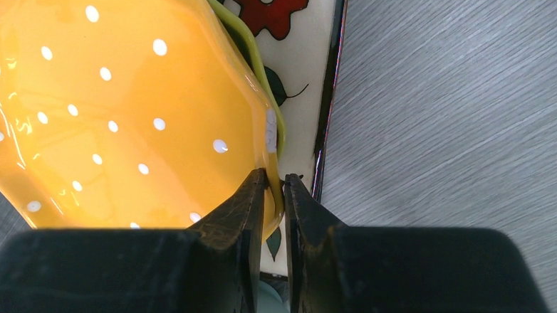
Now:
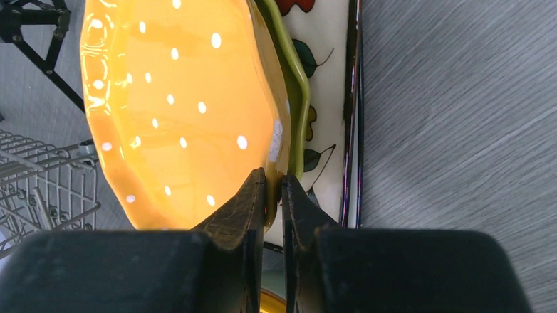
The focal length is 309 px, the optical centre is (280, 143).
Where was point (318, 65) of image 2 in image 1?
[289, 96]
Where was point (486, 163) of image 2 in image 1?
[426, 184]
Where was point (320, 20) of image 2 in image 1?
[294, 52]
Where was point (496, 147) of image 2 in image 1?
[434, 171]
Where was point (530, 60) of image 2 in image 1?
[469, 104]
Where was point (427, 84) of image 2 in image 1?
[383, 114]
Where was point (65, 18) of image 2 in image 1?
out of view
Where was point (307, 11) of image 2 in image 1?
[279, 39]
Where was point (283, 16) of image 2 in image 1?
[253, 35]
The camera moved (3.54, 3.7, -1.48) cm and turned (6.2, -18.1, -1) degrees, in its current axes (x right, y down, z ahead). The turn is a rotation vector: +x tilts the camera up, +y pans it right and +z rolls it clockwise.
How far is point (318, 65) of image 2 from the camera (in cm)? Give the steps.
In image 1: (289, 96)
Lens distortion: small
Without the rotation = (289, 96) rotated by (-6.2, 18.1, 1) degrees = (391, 129)
Shift in x = 391 - 318 = 73 px
Pixels from centre = 391 - 280 = 111 px
Depth = (focal length * move right - pixels from centre * move ahead) / shift = (309 * 3.54 - 111 * (-1.48)) / 73 = (1093.86 - (-164.28)) / 73 = 1258.14 / 73 = 17.2 cm
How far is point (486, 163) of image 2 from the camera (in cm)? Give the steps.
In image 1: (426, 184)
Lens distortion: small
Without the rotation = (426, 184) rotated by (-6.2, 18.1, 1) degrees = (577, 238)
Shift in x = 577 - 486 = 91 px
Pixels from centre = 577 - 280 = 297 px
Depth = (focal length * move right - pixels from centre * move ahead) / shift = (309 * 3.54 - 297 * (-1.48)) / 91 = (1093.86 - (-439.56)) / 91 = 1533.42 / 91 = 16.9 cm
